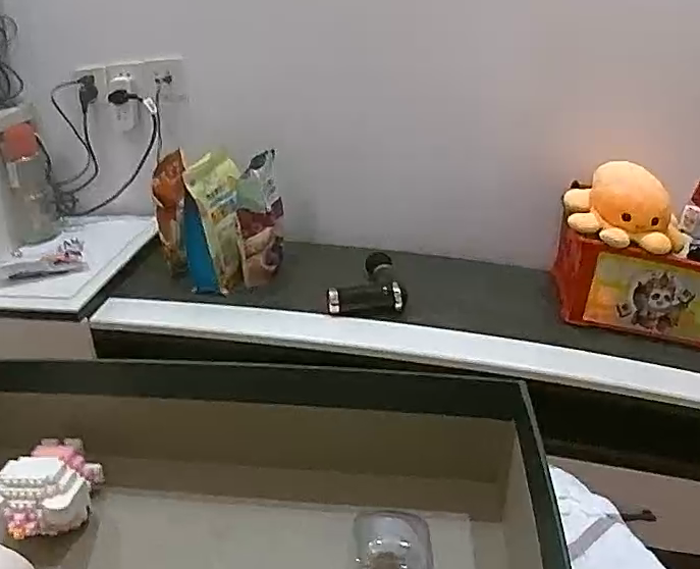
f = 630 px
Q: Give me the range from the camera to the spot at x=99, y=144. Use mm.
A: 1236 mm
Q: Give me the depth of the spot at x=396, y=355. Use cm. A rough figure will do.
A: 92 cm
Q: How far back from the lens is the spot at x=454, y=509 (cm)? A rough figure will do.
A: 25 cm
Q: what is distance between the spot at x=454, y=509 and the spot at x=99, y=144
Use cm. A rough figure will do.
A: 120 cm
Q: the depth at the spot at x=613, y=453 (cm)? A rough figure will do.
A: 90 cm
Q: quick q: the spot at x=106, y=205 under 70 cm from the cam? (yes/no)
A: No
